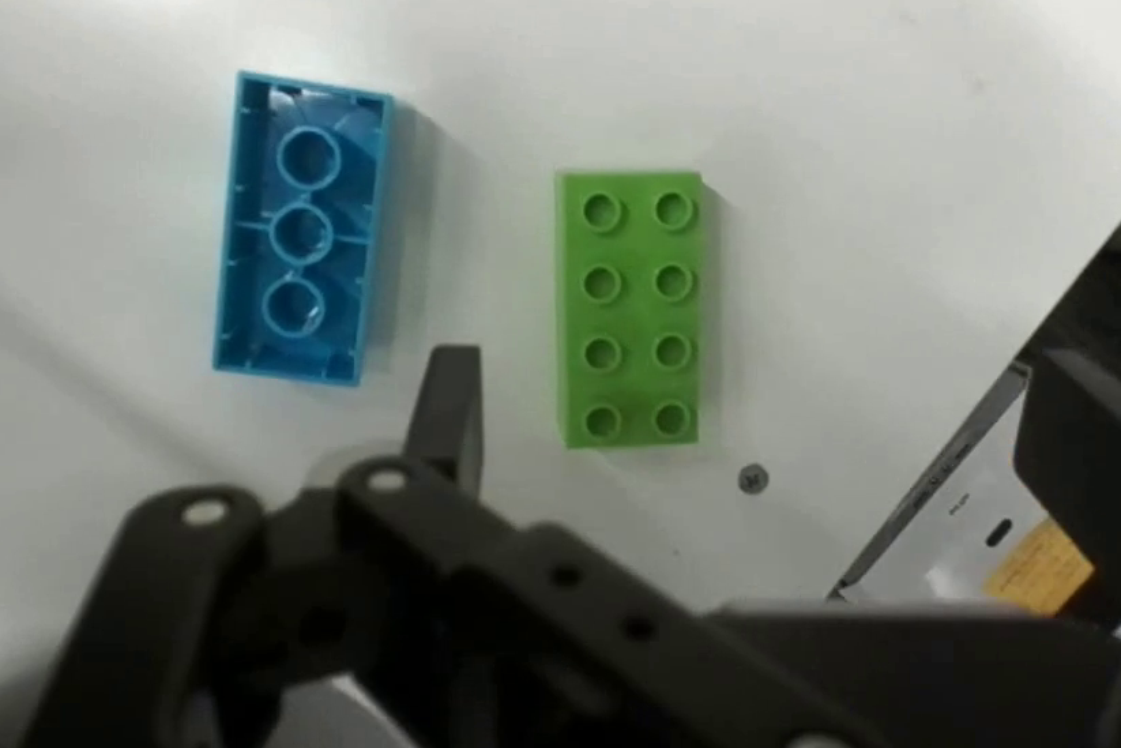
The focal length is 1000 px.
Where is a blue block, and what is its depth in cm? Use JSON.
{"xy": [309, 128], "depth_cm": 21.0}
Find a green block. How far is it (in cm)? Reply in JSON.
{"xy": [631, 237], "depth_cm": 22.9}
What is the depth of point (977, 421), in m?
0.754
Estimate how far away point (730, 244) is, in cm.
24.8
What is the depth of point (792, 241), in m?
0.250
